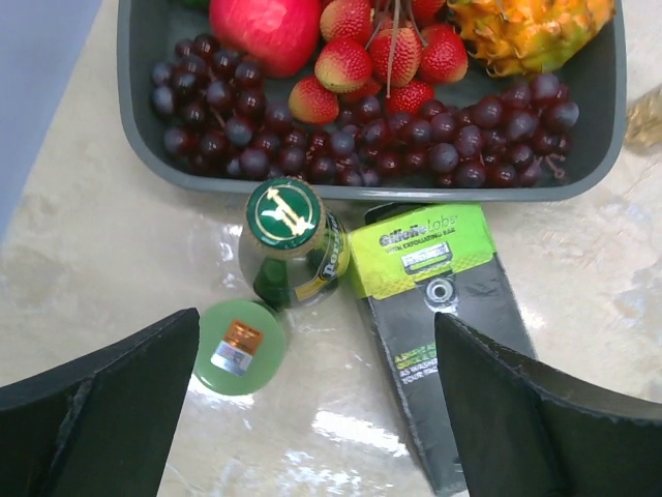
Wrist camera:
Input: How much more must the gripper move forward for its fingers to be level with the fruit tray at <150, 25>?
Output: 23.9 centimetres
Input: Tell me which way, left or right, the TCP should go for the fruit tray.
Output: left
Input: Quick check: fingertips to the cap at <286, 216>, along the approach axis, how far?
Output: 1.7 centimetres
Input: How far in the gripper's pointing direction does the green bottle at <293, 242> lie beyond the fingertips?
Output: 1.1 centimetres
